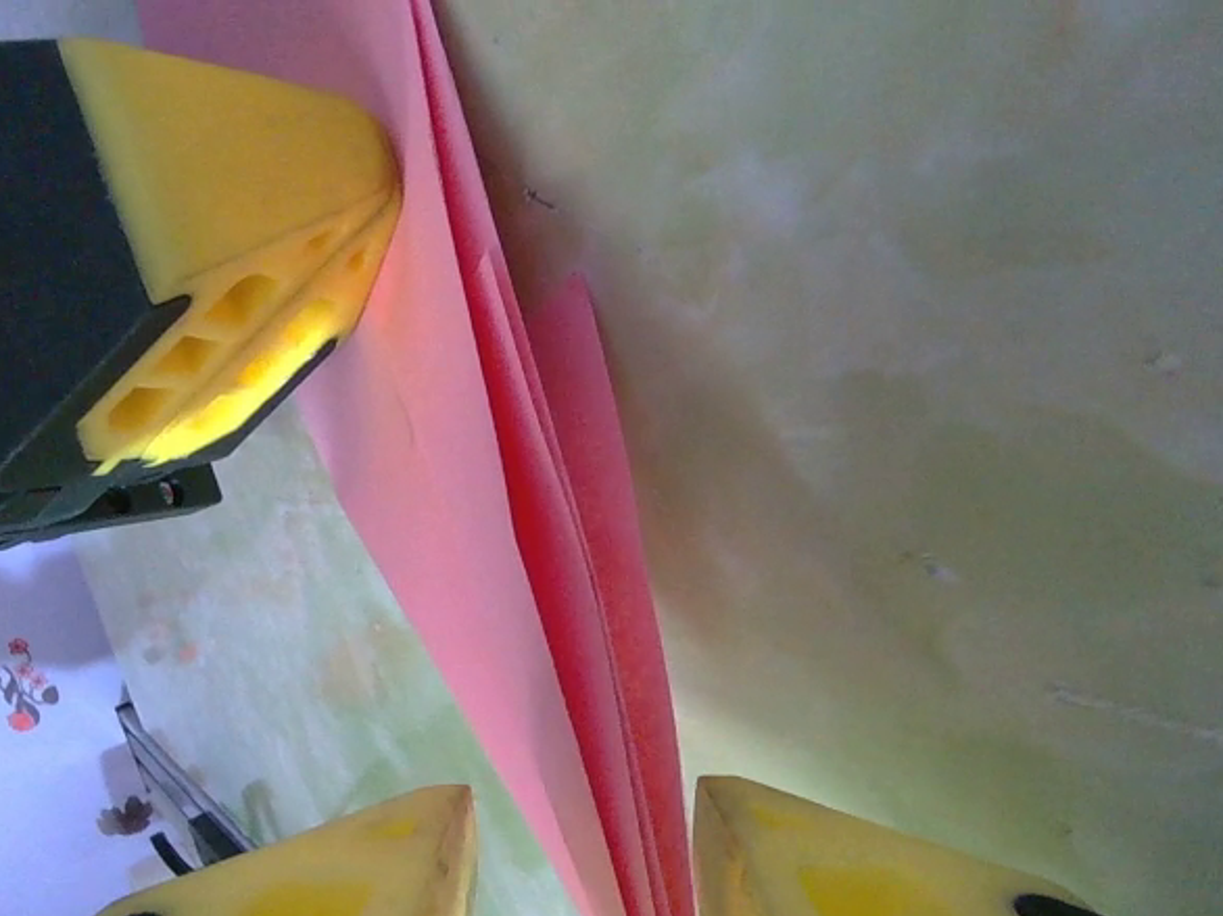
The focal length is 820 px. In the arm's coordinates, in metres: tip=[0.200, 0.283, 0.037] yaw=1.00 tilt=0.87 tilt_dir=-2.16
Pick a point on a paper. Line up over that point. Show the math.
Paper: pixel (460, 480)
Going straight down, the gripper lands at: (729, 722)
Gap right in the picture ≈ -0.047 m
Gap up in the picture ≈ 0.023 m
Picture right, in the arm's axes = (cos(yaw), sin(yaw)) = (cos(1.00), sin(1.00)) = (0.540, 0.841)
Picture up, in the arm's axes = (-sin(yaw), cos(yaw)) = (-0.841, 0.540)
Move = gap right · picture right + gap up · picture up = -0.047 · (0.540, 0.841) + 0.023 · (-0.841, 0.540) = (-0.045, -0.027) m
Goal = tip + move = (0.200, 0.283) + (-0.045, -0.027) = (0.155, 0.256) m
Distance to move = √((-0.045)² + (-0.027)²) = 0.052 m
Already lined up (within 0.02 m)? 0.052 ≥ 0.02, so no
